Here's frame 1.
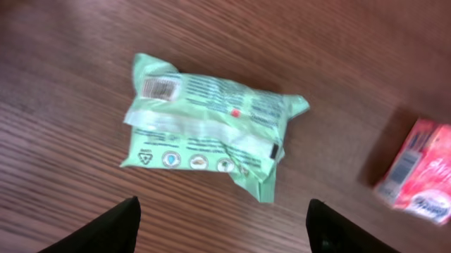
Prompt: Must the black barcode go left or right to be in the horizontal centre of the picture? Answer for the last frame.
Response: left

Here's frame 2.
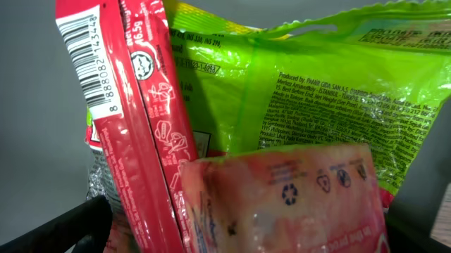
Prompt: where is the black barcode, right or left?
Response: left

